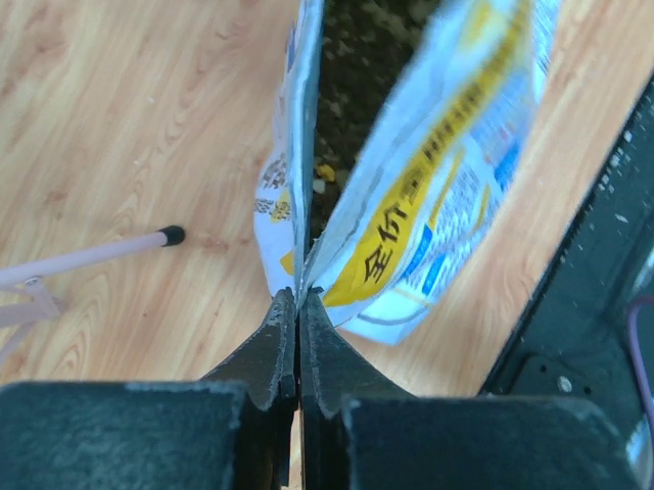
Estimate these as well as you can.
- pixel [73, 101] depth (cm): 44.7
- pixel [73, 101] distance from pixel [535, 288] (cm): 49.3
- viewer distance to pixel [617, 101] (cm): 39.7
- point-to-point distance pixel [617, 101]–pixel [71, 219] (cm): 53.3
